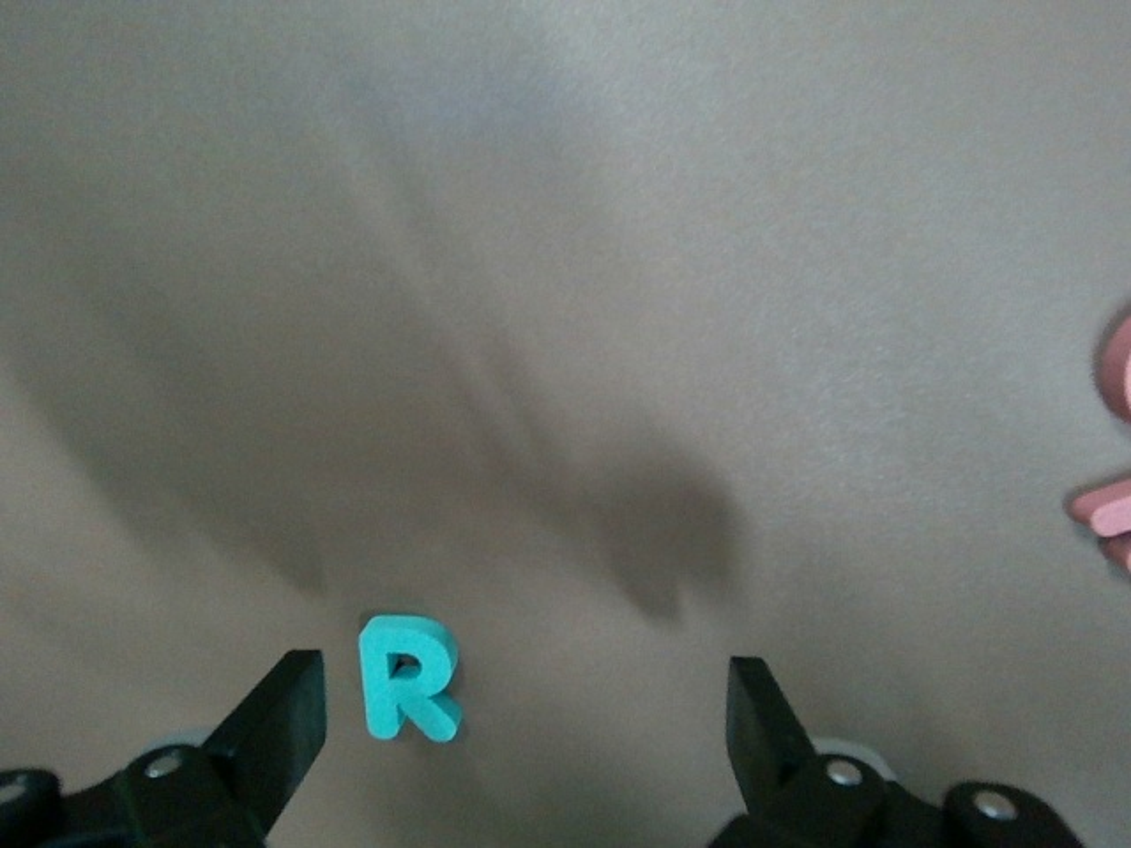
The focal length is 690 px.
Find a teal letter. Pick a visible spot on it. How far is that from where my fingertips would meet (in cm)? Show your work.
Where the fingertips would meet: at (528, 690), depth ~ 16.4 cm
Teal letter: at (402, 689), depth ~ 18.1 cm
Forward = object depth - fingertip depth = 18.1 - 16.4 = 1.7 cm
Right of the fingertips ~ -3.5 cm
Down from the fingertips ~ 0.6 cm
Distance = sqrt(forward**2 + right**2 + down**2) = sqrt(1.7**2 + (-3.5)**2 + 0.6**2) = 3.9 cm
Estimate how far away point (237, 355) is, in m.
0.174
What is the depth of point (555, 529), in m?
0.177
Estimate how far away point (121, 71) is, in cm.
16.2
